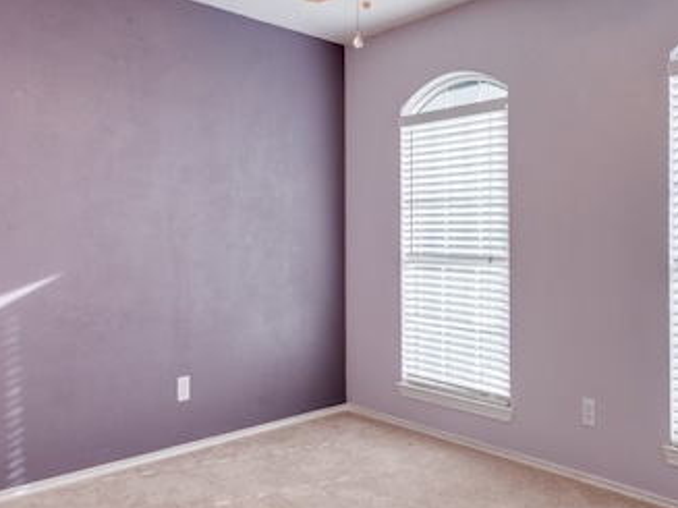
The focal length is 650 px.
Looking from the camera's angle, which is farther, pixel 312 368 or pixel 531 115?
pixel 312 368

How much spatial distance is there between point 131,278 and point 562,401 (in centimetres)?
243

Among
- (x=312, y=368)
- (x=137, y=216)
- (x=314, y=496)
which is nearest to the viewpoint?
(x=314, y=496)

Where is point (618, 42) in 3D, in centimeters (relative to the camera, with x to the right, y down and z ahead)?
(136, -102, 299)

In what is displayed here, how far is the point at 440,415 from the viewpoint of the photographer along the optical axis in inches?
158

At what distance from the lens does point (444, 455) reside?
3.68 meters

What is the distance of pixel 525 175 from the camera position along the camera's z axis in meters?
3.46

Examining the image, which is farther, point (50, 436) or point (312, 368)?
point (312, 368)

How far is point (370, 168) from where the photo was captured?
453 cm

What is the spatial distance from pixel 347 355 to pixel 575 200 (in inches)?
84.4

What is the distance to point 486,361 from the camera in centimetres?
376

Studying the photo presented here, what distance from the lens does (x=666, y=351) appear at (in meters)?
2.85

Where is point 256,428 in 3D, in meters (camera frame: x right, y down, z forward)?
(-0.50, 1.10, 4.26)

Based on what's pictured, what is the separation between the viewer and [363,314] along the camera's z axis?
4.59m

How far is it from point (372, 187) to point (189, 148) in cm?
123

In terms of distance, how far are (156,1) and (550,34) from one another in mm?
2193

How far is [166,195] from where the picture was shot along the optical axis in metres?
3.91

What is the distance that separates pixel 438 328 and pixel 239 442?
4.55ft

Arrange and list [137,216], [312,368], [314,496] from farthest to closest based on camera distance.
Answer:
[312,368]
[137,216]
[314,496]

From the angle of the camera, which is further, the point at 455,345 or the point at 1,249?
the point at 455,345

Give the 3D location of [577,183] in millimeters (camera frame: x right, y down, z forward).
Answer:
(1221, -360, 3192)

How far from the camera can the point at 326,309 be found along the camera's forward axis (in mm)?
4646

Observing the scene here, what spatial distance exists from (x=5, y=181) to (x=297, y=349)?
1.99m
